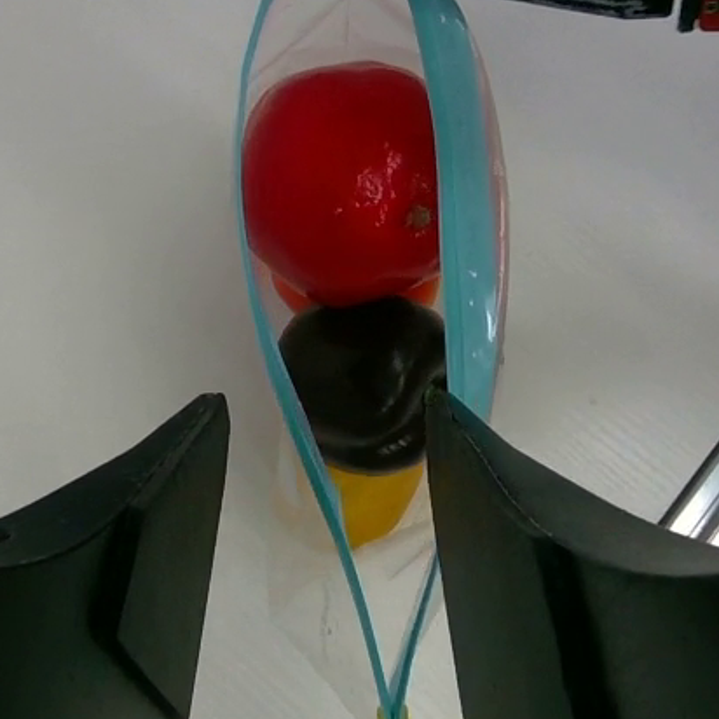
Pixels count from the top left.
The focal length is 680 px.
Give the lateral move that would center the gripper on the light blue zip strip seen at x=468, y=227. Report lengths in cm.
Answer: Right: 3.5 centimeters
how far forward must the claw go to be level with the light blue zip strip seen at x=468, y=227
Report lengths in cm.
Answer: 4.4 centimeters
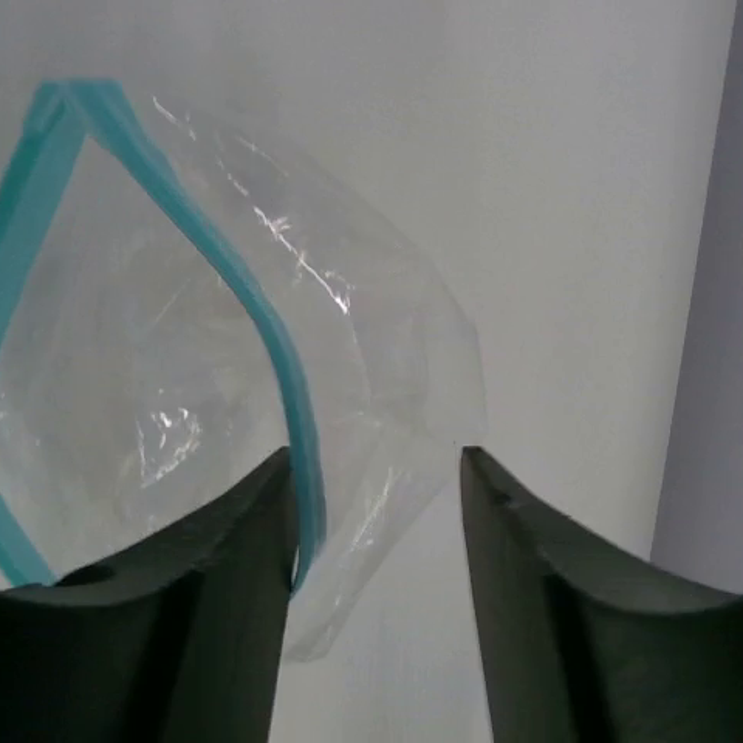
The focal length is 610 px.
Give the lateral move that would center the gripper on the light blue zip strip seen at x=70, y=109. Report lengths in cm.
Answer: Left: 9.0 centimeters
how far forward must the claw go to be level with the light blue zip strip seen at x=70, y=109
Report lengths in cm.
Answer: 9.2 centimeters
